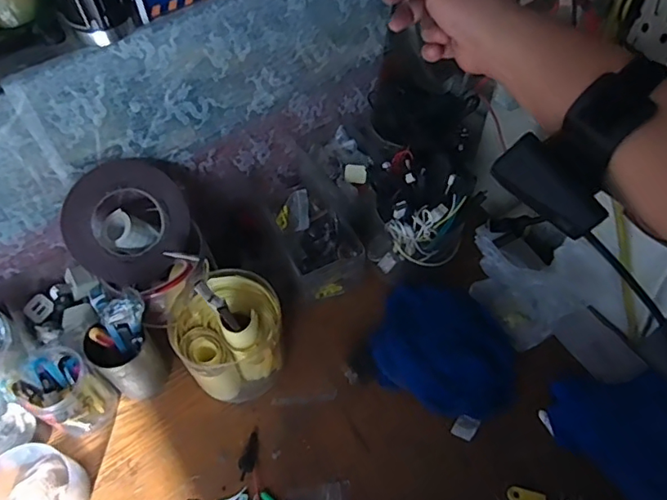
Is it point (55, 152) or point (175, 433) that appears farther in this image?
point (175, 433)

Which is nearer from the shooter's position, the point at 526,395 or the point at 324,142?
the point at 526,395

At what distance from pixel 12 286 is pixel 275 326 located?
1.043 ft

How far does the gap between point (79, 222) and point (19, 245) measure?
8.0cm

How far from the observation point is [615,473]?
1.948 ft

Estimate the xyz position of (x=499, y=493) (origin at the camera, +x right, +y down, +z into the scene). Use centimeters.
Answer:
(18.6, 27.3, 60.4)

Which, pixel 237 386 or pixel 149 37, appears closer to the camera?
pixel 149 37

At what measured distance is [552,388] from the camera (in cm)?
64.9

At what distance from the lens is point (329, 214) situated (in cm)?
73.1

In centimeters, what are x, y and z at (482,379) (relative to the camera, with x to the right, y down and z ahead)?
(17.9, 15.6, 64.6)

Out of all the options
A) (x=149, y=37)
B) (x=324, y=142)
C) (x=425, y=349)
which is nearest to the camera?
(x=149, y=37)

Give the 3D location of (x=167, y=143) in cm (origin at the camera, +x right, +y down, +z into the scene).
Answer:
(-19.7, -12.7, 64.1)

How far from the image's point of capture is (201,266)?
65.6 centimetres

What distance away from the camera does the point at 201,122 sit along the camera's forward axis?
650 millimetres

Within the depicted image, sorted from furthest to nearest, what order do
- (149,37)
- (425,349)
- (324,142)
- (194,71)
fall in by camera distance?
(324,142)
(425,349)
(194,71)
(149,37)

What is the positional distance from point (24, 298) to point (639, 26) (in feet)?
2.435

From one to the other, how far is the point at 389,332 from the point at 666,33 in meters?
0.423

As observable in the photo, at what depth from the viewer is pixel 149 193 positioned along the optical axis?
631 mm

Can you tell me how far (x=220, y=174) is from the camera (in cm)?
74.0

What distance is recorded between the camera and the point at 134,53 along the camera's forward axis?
1.771ft

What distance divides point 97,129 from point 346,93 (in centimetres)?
34.5

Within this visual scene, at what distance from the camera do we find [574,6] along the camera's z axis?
18.78 inches

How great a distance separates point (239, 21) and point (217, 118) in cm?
12.1
